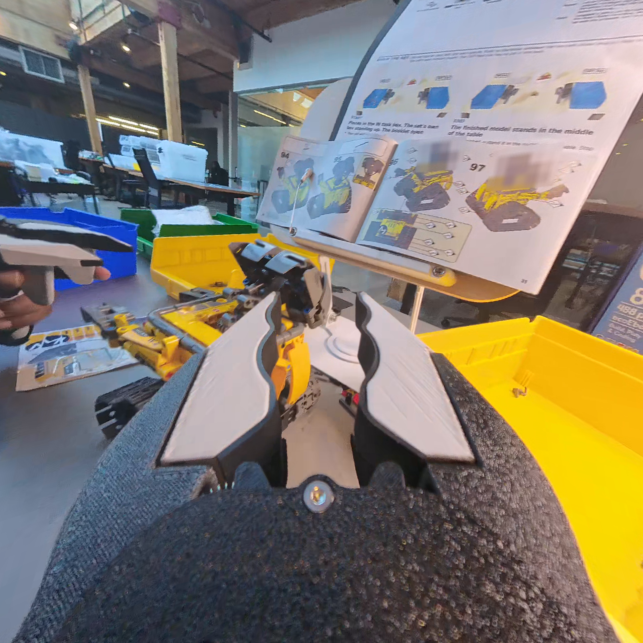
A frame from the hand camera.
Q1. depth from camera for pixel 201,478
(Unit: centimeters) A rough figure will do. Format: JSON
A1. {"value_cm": 6}

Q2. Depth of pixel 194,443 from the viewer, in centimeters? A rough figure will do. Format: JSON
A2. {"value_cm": 6}

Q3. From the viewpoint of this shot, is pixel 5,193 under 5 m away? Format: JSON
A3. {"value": true}

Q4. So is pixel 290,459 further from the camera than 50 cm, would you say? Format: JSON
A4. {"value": false}

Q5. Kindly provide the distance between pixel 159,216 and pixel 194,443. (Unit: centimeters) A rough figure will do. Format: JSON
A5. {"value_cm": 80}

